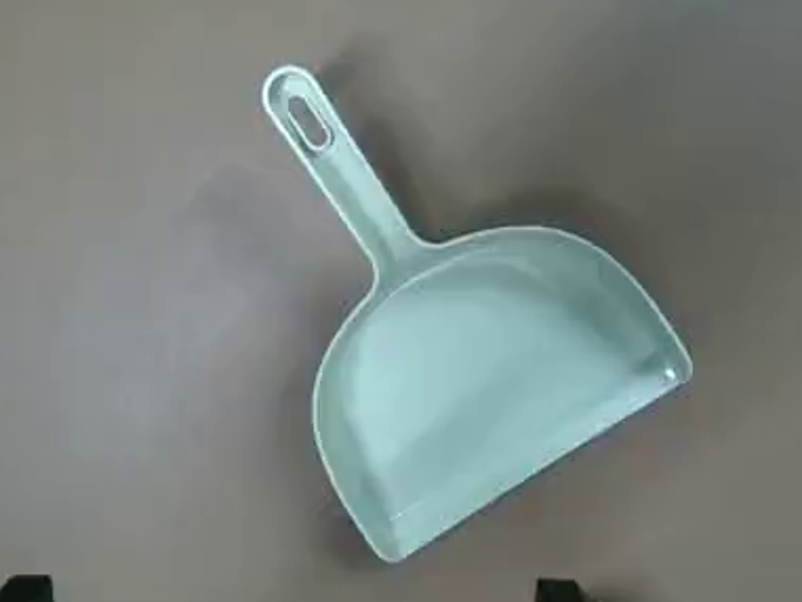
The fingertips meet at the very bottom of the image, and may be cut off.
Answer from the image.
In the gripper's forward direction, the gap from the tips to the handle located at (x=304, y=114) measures 0.339 metres.
